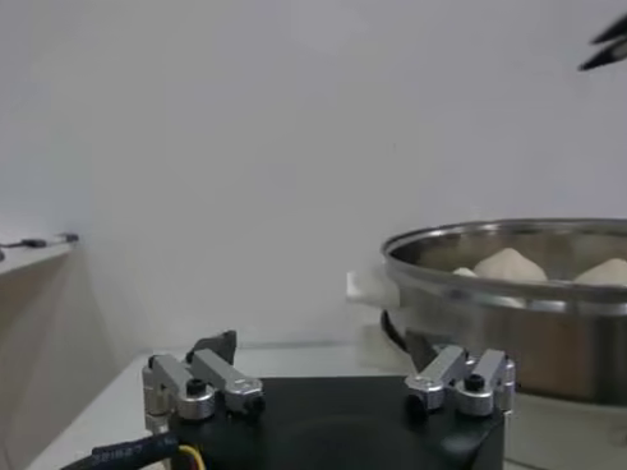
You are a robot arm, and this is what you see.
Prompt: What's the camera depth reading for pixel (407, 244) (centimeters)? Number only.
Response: 46.4

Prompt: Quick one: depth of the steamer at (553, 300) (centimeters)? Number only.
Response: 25.4

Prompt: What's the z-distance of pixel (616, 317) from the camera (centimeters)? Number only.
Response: 24.2

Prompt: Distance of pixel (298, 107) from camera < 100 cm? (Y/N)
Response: Y

